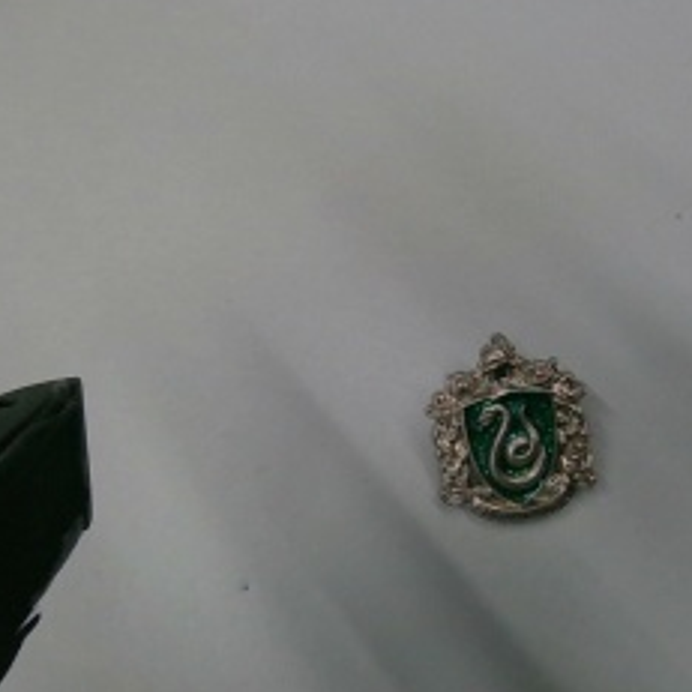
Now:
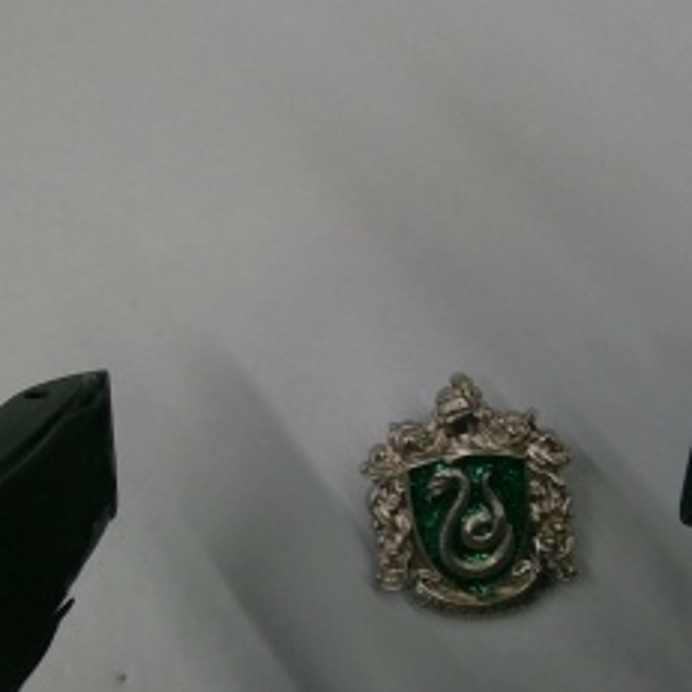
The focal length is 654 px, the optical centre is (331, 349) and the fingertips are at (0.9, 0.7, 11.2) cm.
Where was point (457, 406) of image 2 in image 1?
[496, 356]
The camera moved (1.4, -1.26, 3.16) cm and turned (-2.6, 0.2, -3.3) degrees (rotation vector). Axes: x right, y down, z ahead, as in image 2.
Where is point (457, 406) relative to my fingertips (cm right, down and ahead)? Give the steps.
Match in image 1: (496, 356)
Lens distortion: small
Without the rotation = (496, 356) rotated by (2.6, -0.2, 3.3) degrees = (494, 336)
Shift in y = 336 − 406 = -70 px
Pixels from centre = 336 − 349 = -13 px
Depth = (focal length × move down − pixels from centre × move ahead) / shift = (654 × (-1.26) − (-13) × 3.16) / (-70) = (-824.04 − (-41.08)) / (-70) = -782.96 / (-70) = 11.2 cm
Right of the camera = (x − centre x) × depth / focal length = (457 − 331) × 11.2 / 654 = 2.2 cm
Down from the camera = (y − centre y) × depth / focal length = (406 − 349) × 11.2 / 654 = 1.0 cm
Offset = (right, down, depth) − fingertips = (2.2, 1.0, 11.2) − (0.9, 0.7, 11.2) = (1.3, 0.3, 0.0) cm
Is that point where the fingertips would close? yes
